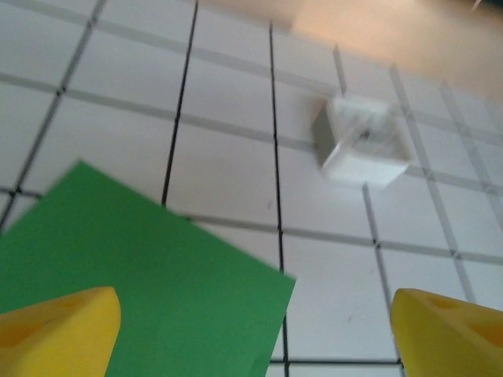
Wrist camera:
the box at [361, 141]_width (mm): 98
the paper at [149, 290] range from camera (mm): 212
